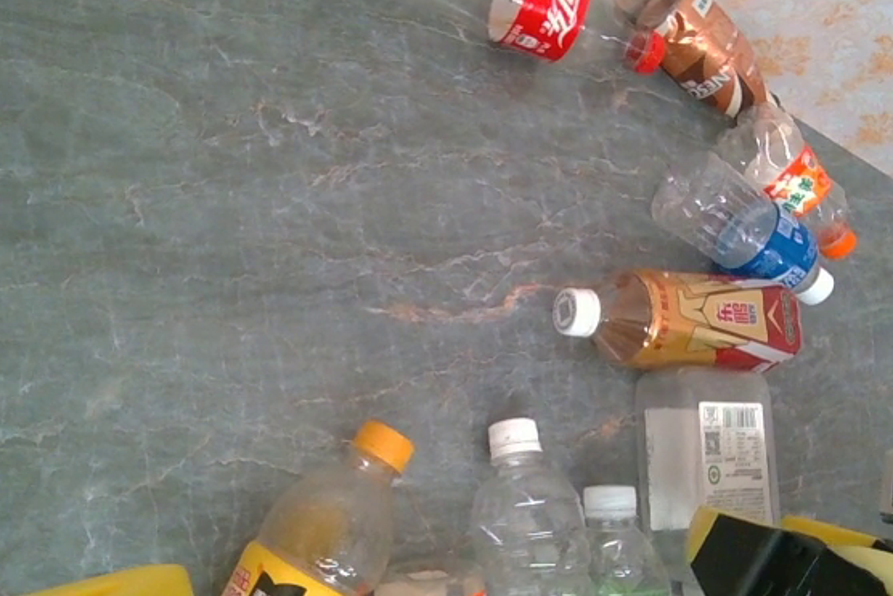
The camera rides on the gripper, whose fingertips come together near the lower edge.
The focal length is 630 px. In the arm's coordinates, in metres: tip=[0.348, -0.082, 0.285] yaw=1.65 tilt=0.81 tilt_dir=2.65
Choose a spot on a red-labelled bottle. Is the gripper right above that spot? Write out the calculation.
Red-labelled bottle: at (548, 0)
Going straight down, the gripper lands at: (247, 507)
Error right in the image ≈ 0.153 m
Error up in the image ≈ 0.316 m
Image right, in the arm's axes = (cos(yaw), sin(yaw)) = (cos(1.65), sin(1.65)) = (-0.079, 0.997)
Image up, in the arm's axes = (-sin(yaw), cos(yaw)) = (-0.997, -0.079)
Move = error right × image right + error up × image up = 0.153 × (-0.079, 0.997) + 0.316 × (-0.997, -0.079) = (-0.327, 0.128) m
New position = tip + move = (0.348, -0.082) + (-0.327, 0.128) = (0.021, 0.046) m
Distance to move = √((-0.327)² + 0.128²) = 0.351 m
Lined up (within 0.02 m)? 0.351 ≥ 0.02, so no
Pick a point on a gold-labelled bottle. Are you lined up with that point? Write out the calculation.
Gold-labelled bottle: at (693, 317)
Going straight down, the gripper lands at: (247, 507)
Error right in the image ≈ 0.253 m
Error up in the image ≈ 0.114 m
Image right, in the arm's axes = (cos(yaw), sin(yaw)) = (cos(1.65), sin(1.65)) = (-0.079, 0.997)
Image up, in the arm's axes = (-sin(yaw), cos(yaw)) = (-0.997, -0.079)
Move = error right × image right + error up × image up = 0.253 × (-0.079, 0.997) + 0.114 × (-0.997, -0.079) = (-0.134, 0.243) m
New position = tip + move = (0.348, -0.082) + (-0.134, 0.243) = (0.214, 0.161) m
Distance to move = √((-0.134)² + 0.243²) = 0.277 m
Lined up (within 0.02 m)? 0.277 ≥ 0.02, so no
